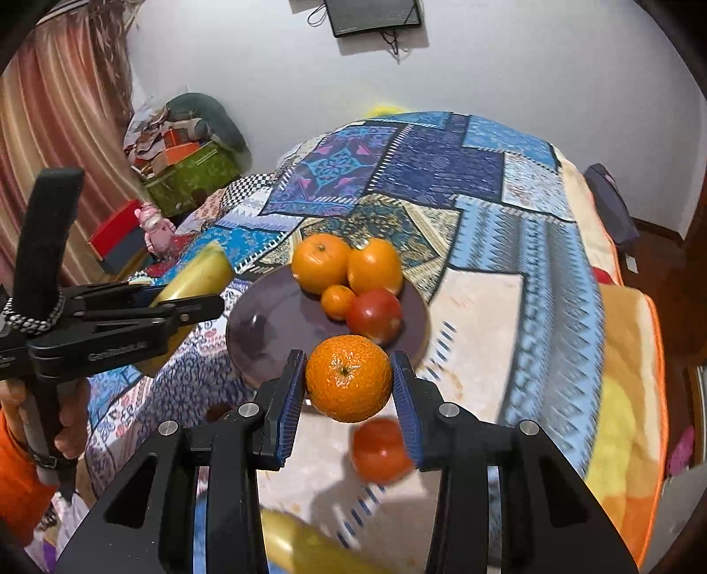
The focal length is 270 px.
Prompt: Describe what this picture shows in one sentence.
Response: A black gripper holds a small orange fruit above a patchwork cover with a dark plate of fruit on it, while a second gripper on the left holds a yellow fruit.

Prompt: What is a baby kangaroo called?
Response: A joey

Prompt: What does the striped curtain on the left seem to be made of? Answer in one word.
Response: Fabric

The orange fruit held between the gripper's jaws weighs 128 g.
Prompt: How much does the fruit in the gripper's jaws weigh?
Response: 128 g

Prompt: Please determine how far apart the dark purple plate at 274,322 and the tomato at 380,451 are.
Response: 6.8 in

